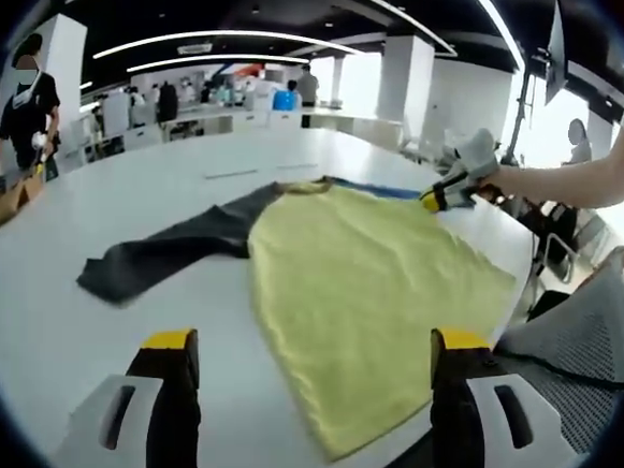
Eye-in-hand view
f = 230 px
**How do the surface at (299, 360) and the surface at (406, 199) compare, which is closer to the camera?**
the surface at (299, 360)

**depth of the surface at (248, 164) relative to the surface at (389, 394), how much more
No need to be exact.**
about 42 centimeters

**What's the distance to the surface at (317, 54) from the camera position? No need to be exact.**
about 531 centimeters

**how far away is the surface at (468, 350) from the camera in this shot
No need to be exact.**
about 7 centimeters

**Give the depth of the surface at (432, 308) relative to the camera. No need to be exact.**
about 22 centimeters

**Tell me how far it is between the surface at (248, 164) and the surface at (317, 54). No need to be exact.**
about 708 centimeters

